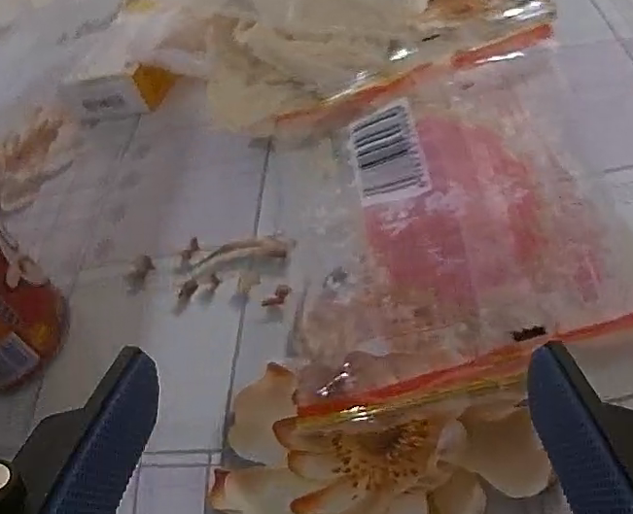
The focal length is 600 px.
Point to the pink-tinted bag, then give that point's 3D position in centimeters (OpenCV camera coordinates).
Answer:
[483, 235], at (6.1, -0.7, 21.6)

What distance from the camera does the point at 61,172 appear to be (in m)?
0.370

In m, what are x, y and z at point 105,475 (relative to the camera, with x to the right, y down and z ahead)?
(-0.035, 0.036, 0.090)

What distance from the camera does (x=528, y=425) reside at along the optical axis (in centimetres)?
17.8

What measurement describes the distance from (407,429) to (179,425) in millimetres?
87

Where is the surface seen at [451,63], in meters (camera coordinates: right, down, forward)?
(0.058, -0.083, 0.246)

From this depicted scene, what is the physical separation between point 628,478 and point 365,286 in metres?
0.165

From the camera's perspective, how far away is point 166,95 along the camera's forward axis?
0.386 metres

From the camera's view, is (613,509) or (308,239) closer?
(613,509)

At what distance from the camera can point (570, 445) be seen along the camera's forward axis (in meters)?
0.092

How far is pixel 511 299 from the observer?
20.4cm

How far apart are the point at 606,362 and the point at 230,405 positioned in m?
0.133

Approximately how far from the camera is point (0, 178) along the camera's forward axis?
1.301 ft

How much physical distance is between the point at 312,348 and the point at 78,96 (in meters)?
0.269

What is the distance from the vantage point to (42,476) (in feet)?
0.256

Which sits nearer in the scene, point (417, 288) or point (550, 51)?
point (417, 288)

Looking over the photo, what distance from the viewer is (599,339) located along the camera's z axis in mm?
187

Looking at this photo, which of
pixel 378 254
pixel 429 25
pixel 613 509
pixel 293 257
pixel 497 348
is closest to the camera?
pixel 613 509
